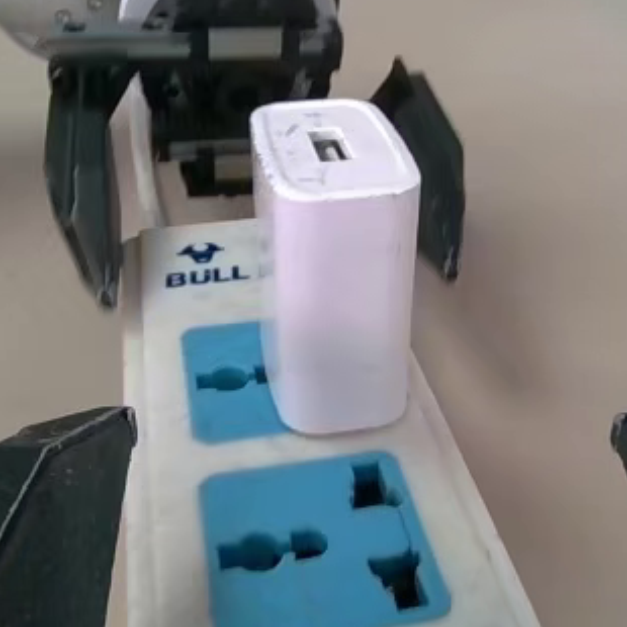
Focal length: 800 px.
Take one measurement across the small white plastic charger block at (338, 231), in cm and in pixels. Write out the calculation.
Actual span ≈ 6.2 cm
Opposite edges: (333, 99), (347, 428)
Span in pixels = √((347 - 333)² + (428 - 99)²) = 329 px
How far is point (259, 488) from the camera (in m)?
0.13
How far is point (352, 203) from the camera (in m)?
0.12
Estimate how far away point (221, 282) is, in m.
0.18
